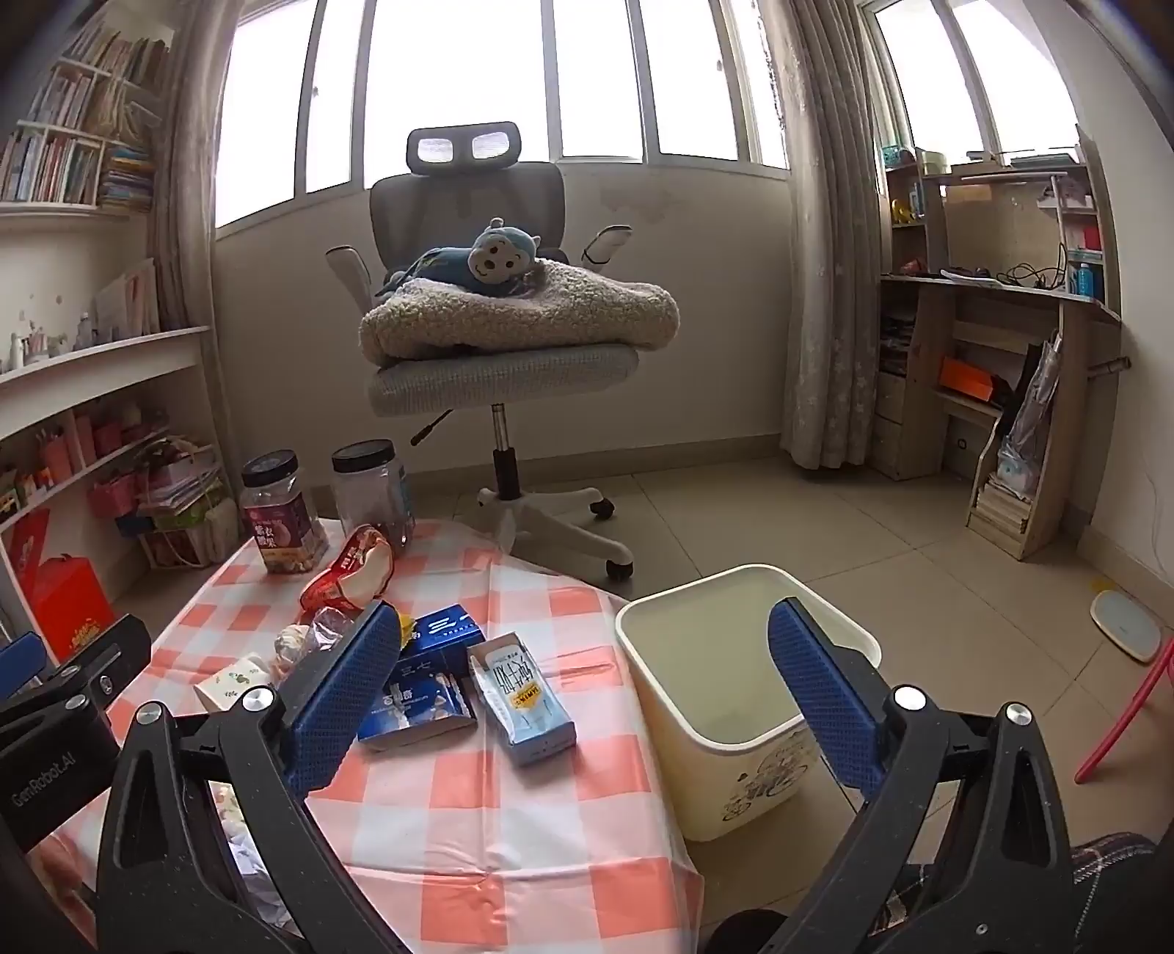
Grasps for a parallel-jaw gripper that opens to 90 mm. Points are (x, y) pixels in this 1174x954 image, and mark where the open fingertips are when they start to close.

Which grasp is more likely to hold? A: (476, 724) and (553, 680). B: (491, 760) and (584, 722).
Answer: A

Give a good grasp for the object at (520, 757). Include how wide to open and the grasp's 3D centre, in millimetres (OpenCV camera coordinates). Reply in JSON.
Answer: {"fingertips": [[475, 720], [558, 689]], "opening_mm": 77, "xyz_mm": [-60, 191, 347]}

